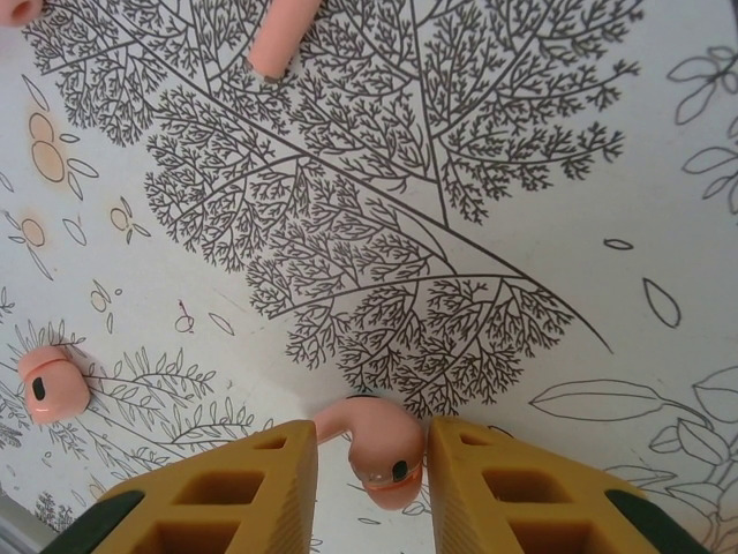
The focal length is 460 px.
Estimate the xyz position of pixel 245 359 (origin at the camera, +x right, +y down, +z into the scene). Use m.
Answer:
(-0.030, 0.020, 0.108)

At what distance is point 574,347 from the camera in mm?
76

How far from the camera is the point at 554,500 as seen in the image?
0.068m

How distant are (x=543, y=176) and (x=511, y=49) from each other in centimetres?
1.9

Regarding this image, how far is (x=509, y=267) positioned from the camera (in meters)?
0.076

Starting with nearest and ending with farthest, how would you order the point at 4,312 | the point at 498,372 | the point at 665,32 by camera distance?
the point at 665,32 < the point at 498,372 < the point at 4,312

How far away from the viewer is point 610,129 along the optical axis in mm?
64

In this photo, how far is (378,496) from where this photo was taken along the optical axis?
0.301ft

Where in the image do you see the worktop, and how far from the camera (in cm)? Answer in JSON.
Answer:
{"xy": [519, 172], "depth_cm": 7.0}

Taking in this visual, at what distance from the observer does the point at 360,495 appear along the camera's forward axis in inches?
4.28

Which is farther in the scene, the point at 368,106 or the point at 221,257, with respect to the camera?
the point at 221,257

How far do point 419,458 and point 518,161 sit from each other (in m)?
0.058

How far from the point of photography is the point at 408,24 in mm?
69

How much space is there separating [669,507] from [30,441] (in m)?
0.202

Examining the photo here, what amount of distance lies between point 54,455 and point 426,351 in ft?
0.510

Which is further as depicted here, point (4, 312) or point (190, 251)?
point (4, 312)

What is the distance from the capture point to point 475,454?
7.5 centimetres

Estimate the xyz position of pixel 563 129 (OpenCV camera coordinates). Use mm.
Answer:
(28, -21, 66)
